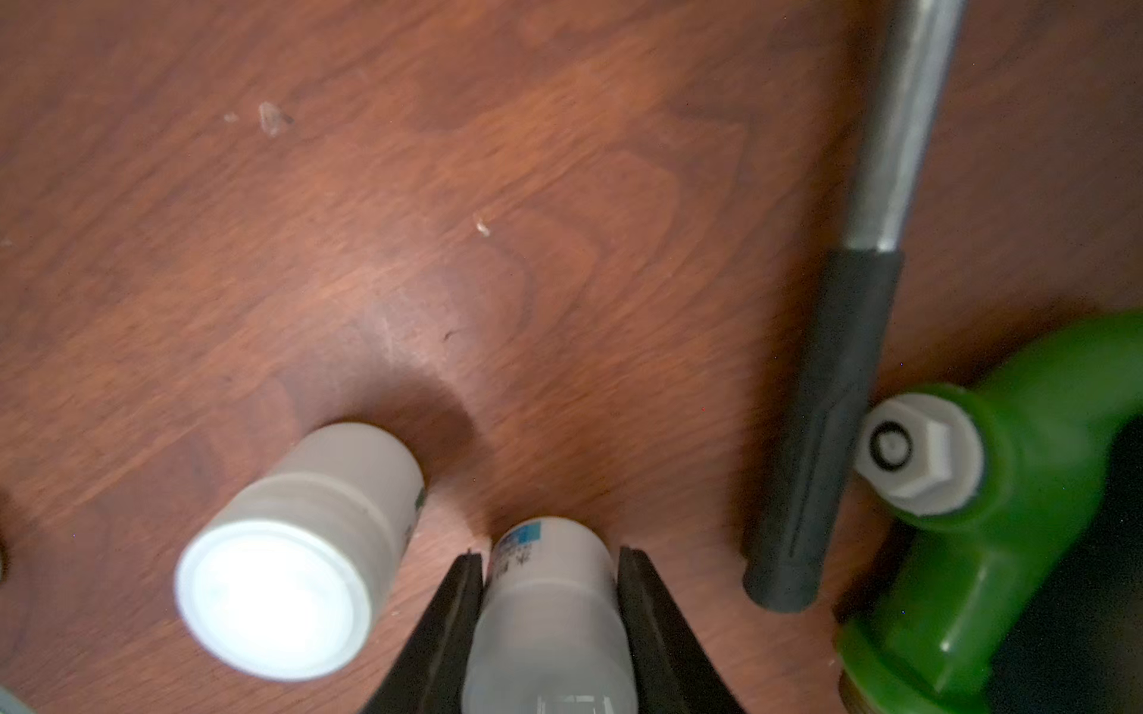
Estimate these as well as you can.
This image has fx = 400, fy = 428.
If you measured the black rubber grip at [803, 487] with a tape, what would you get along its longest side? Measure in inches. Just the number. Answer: 3.1
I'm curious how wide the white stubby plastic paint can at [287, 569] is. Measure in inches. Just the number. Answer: 1.3
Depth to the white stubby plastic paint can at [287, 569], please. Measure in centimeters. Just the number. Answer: 6.8
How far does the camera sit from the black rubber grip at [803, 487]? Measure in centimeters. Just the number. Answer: 8.8
